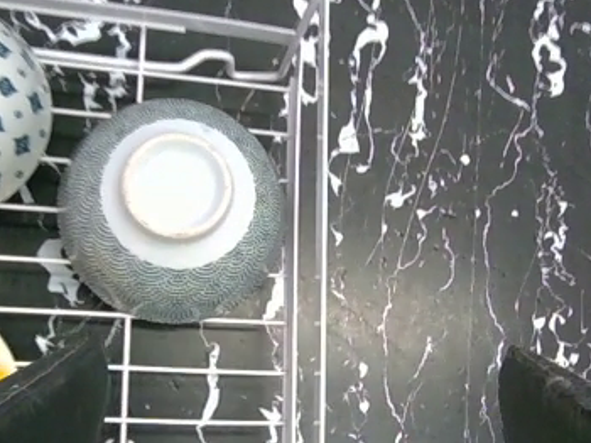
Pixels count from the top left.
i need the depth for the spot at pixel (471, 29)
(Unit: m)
0.457 metres.
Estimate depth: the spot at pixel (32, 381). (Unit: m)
0.111 metres.
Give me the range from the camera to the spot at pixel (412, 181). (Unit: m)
0.428 metres.
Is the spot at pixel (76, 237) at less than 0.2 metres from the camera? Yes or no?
No.
